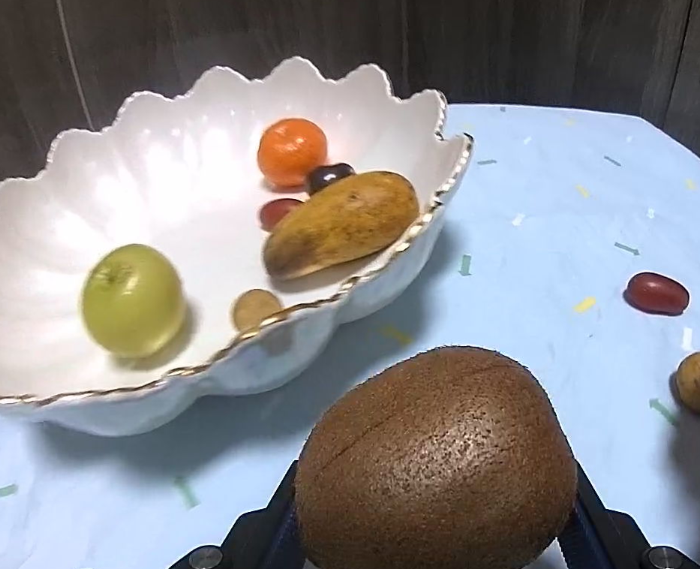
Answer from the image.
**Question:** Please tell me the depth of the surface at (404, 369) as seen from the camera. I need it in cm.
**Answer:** Around 9.4 cm.

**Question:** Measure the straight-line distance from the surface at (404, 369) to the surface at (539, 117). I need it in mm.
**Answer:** About 359 mm apart.

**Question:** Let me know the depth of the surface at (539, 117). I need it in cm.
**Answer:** About 37.0 cm from the camera.

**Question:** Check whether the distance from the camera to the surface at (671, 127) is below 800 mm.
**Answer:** yes

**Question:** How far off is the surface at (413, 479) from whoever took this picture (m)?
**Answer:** Close to 0.074 m.

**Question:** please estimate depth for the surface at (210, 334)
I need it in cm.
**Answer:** The depth is 20.5 cm.

